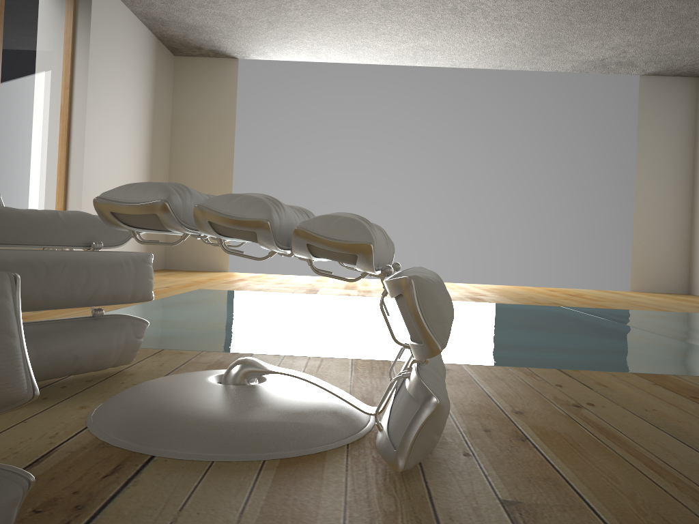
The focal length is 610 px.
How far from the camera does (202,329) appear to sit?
7.54 feet

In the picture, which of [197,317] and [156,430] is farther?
[197,317]

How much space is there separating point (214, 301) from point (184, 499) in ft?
8.76

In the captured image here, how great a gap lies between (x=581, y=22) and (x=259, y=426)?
5.44 metres

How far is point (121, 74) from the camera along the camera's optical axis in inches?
215

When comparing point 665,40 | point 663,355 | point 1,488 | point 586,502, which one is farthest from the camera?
point 665,40

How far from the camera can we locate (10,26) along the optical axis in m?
4.01

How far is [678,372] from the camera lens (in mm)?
1865

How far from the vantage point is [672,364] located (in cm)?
201

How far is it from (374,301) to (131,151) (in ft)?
10.4

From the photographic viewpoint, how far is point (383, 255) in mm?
1105

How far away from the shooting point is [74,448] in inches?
37.6

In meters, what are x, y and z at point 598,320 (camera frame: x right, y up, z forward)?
(1.39, -0.43, 3.38)

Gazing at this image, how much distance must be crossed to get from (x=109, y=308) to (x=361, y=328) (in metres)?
1.23

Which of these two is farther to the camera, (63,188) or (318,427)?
(63,188)

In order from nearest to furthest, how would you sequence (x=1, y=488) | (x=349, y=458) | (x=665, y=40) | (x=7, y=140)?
(x=1, y=488), (x=349, y=458), (x=7, y=140), (x=665, y=40)

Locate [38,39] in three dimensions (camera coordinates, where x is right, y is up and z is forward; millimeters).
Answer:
(-2240, 1475, 4358)

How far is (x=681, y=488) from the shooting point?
2.98 feet

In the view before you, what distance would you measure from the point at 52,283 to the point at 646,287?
6.85 m

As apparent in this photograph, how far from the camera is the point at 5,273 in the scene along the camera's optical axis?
544 millimetres

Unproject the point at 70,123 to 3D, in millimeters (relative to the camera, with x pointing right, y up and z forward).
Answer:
(-2226, 964, 4831)

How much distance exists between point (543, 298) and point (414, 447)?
436 centimetres

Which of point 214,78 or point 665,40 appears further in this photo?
point 214,78
